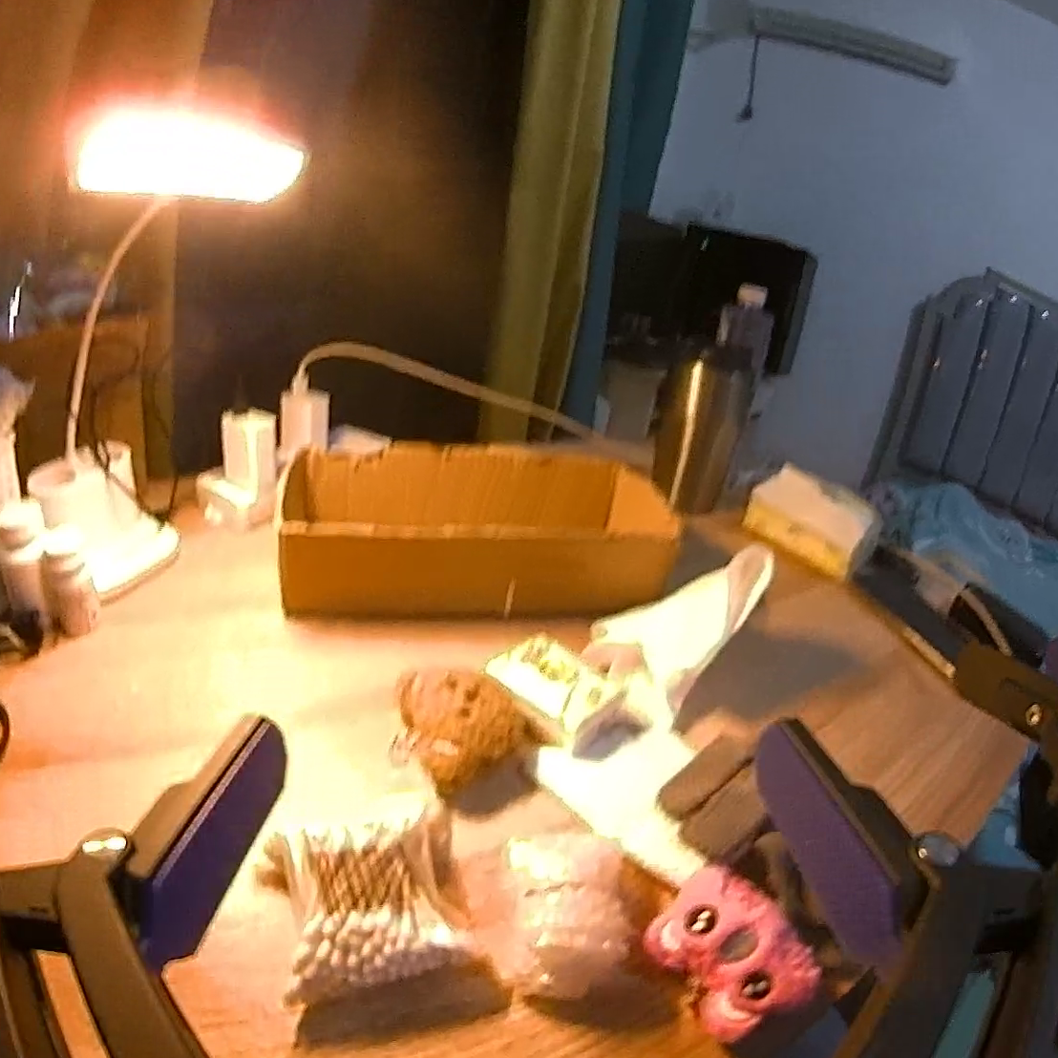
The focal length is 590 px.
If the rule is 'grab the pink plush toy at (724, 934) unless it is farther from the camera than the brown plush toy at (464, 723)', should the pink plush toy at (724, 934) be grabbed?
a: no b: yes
b
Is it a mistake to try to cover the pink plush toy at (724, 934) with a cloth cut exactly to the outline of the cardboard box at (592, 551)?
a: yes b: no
b
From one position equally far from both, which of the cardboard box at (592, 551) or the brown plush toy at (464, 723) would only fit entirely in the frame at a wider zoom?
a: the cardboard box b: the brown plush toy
a
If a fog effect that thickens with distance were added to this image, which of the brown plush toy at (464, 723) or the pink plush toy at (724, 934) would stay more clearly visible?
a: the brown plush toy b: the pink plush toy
b
